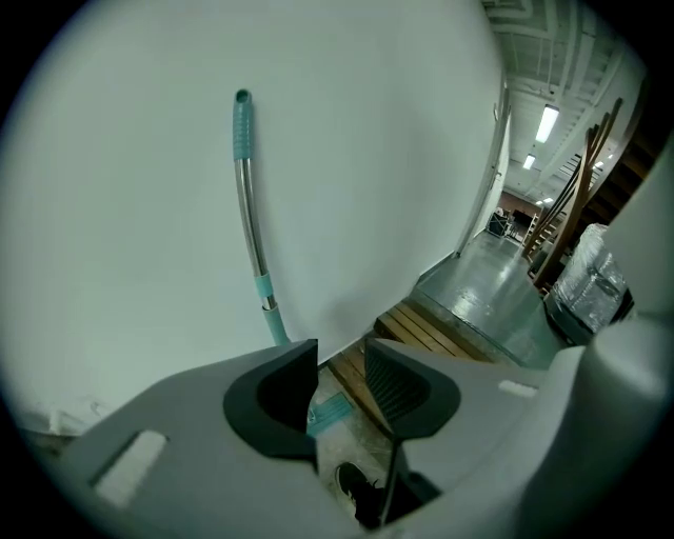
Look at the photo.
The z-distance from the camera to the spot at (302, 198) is 26.5 centimetres.
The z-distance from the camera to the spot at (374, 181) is 34.4 centimetres.
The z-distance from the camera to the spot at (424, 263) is 91.6 centimetres.
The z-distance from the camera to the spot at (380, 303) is 77.2 centimetres.
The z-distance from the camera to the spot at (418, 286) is 100.0 centimetres.
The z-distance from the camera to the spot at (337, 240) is 37.1 centimetres.
